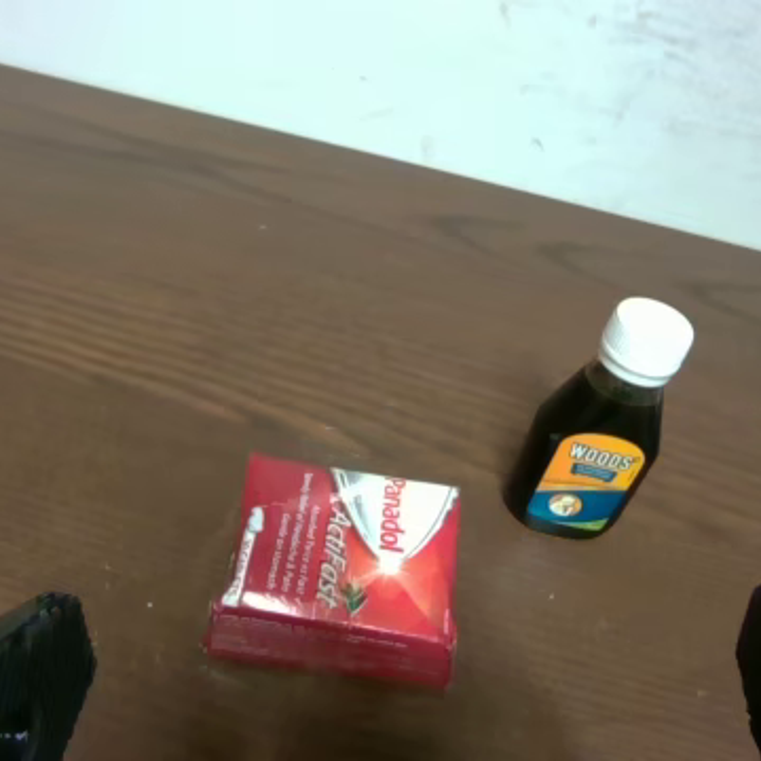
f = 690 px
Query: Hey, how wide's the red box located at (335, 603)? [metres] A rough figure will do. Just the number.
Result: 0.08
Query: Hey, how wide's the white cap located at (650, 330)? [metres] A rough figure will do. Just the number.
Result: 0.03
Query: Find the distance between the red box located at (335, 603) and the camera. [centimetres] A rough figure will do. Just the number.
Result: 23
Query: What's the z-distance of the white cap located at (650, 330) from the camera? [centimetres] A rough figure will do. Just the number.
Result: 25
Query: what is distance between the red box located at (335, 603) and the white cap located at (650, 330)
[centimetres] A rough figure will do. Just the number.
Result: 15
